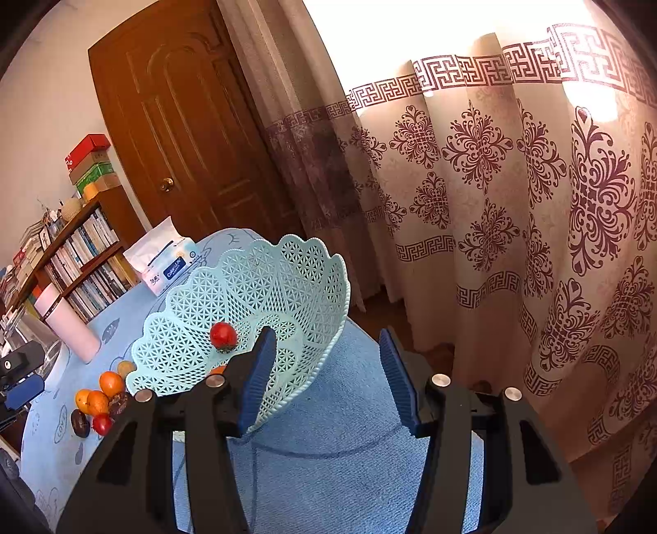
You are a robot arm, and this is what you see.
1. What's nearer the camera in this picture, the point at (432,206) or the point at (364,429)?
the point at (364,429)
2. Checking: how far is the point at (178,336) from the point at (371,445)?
216 millimetres
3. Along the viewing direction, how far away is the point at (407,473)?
98 millimetres
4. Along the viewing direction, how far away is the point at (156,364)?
188 millimetres
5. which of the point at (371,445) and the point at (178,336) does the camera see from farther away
the point at (178,336)
